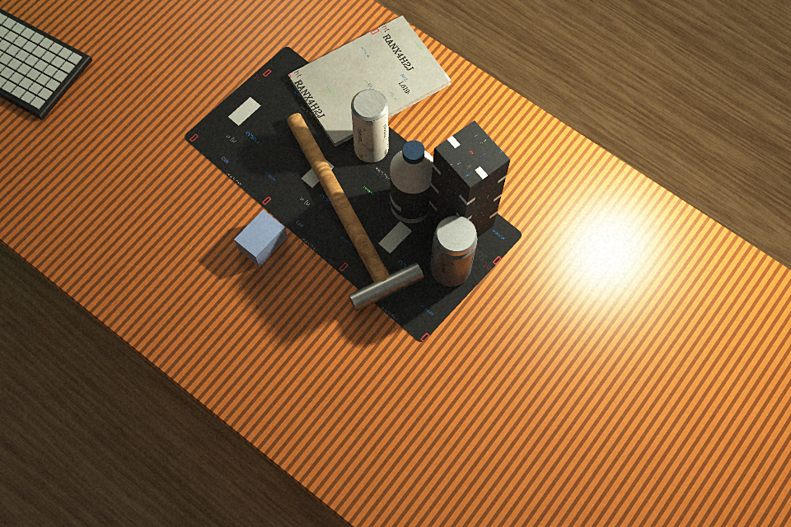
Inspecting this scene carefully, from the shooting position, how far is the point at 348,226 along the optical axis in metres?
1.361

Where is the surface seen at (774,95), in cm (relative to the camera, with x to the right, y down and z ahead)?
(91.5, -40.6, 221.9)

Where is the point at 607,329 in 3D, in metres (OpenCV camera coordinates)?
(0.307, 0.096, 1.330)

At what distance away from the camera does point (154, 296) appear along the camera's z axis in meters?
1.346

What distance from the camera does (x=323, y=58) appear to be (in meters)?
1.482

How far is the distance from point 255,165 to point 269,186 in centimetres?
4.4

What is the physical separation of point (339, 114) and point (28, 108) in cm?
48.8

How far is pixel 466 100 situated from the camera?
147.0 centimetres

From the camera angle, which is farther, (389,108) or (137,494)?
(137,494)

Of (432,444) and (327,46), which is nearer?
(432,444)

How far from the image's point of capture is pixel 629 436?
1.273 meters

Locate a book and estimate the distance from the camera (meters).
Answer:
(365, 67), 1.476 meters

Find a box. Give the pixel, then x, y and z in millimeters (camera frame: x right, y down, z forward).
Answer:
[468,178], at (93, -109, 1179)

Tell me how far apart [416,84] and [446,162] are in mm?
316

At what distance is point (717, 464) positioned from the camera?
126.0 centimetres

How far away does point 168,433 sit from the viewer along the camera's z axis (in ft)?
6.280

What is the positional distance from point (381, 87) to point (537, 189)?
0.975 feet

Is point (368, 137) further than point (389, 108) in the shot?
No

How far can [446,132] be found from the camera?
144.8 centimetres
